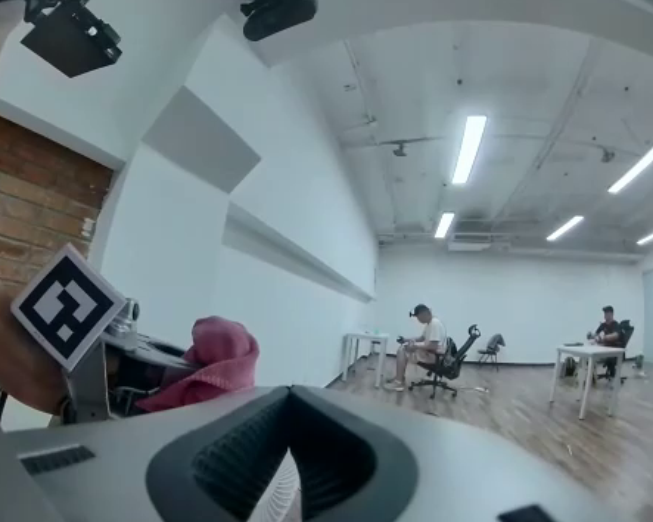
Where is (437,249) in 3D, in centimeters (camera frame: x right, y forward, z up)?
(258.2, 506.0, 27.0)

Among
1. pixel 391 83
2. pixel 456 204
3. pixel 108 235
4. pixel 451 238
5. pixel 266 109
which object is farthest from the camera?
pixel 451 238

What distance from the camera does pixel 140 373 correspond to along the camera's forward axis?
11.7cm

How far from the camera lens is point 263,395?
0.293 feet

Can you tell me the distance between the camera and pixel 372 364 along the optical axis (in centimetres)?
409.9

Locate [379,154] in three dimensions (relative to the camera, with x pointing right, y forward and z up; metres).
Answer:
(0.737, 2.868, 1.428)

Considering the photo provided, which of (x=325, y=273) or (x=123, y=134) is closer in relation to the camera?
(x=123, y=134)

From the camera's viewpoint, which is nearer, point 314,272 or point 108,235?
point 108,235

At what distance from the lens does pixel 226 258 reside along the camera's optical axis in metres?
1.06

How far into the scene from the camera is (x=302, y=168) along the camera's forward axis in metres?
1.59

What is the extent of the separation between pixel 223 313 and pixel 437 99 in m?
2.78

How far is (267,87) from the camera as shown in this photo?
840 millimetres

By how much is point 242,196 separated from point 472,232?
5.00 meters

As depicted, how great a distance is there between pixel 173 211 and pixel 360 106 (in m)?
2.20

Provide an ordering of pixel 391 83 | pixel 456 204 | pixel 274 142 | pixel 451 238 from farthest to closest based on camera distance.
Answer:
1. pixel 451 238
2. pixel 456 204
3. pixel 391 83
4. pixel 274 142

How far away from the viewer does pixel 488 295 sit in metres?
4.40

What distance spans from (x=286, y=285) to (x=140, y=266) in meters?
1.21

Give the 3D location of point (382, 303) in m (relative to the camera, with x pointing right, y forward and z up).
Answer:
(1.286, 5.022, -0.943)

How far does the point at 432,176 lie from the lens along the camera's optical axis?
3375 mm

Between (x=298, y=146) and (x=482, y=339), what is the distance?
5031mm

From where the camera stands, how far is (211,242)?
75.0 centimetres

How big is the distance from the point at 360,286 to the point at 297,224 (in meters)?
2.25

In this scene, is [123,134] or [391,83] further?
[391,83]
